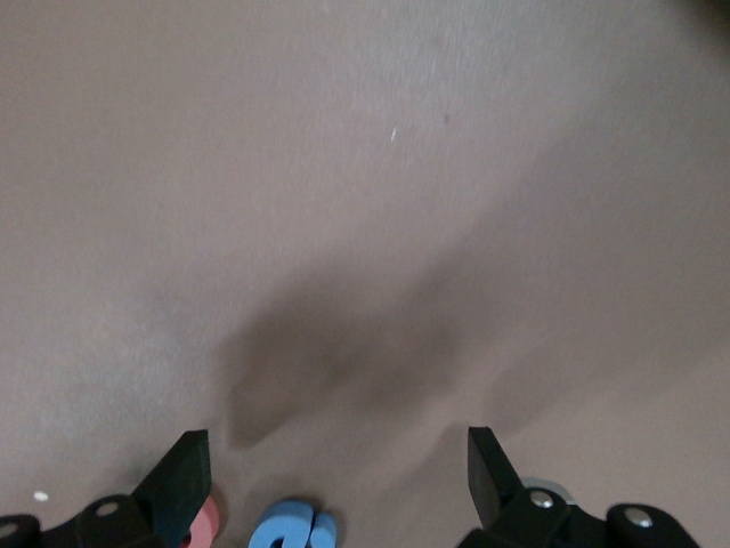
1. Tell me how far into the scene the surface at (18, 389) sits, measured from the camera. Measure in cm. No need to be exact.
16 cm
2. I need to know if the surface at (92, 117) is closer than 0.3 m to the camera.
Yes
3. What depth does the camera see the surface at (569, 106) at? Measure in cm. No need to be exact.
14 cm
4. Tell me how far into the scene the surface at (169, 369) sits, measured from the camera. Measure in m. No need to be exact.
0.16 m
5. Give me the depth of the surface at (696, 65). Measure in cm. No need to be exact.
14 cm
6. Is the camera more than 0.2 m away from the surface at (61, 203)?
No
